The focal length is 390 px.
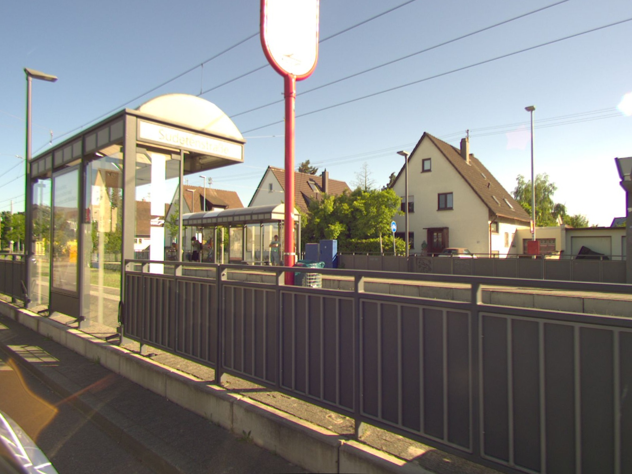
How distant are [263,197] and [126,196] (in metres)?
38.2

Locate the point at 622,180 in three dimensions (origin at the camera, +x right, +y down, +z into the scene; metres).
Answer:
(7.18, -1.29, 9.08)

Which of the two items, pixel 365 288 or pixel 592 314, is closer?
pixel 592 314

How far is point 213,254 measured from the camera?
2304cm

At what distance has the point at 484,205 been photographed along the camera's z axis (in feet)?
88.3

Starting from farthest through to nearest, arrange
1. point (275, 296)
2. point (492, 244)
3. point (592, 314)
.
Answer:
point (492, 244), point (275, 296), point (592, 314)

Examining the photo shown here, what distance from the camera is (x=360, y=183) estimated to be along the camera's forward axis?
38775mm

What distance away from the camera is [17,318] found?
276 inches

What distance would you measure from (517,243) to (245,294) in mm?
27427

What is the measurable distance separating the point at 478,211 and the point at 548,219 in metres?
39.6

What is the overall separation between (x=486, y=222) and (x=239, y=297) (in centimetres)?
2120

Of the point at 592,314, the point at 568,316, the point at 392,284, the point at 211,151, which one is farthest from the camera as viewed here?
the point at 392,284

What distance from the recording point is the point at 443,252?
24805 mm

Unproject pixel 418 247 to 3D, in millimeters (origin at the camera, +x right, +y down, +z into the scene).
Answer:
(7922, 809, 30167)

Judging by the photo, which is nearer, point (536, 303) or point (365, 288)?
point (536, 303)

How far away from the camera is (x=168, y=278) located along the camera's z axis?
57.5 ft

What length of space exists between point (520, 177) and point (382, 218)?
46037 mm

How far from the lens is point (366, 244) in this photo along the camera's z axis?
2705cm

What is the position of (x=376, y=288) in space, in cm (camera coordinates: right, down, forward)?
(190, 156, 1227)

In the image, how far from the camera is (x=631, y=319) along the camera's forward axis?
293 inches

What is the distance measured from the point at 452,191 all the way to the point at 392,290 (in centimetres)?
1884

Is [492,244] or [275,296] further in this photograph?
[492,244]

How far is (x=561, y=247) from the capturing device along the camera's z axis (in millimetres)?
26312
